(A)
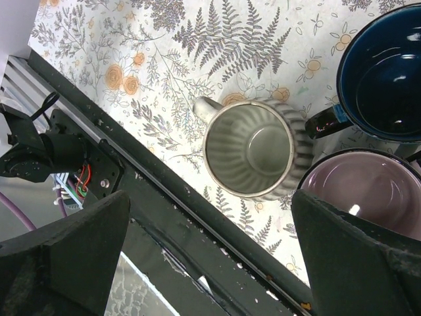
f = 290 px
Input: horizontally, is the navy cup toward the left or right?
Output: Right
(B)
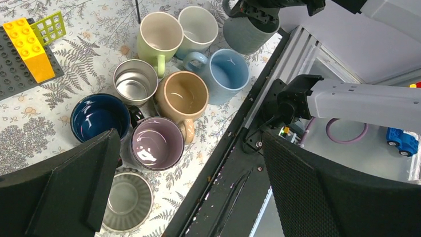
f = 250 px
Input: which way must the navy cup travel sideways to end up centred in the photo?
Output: Right
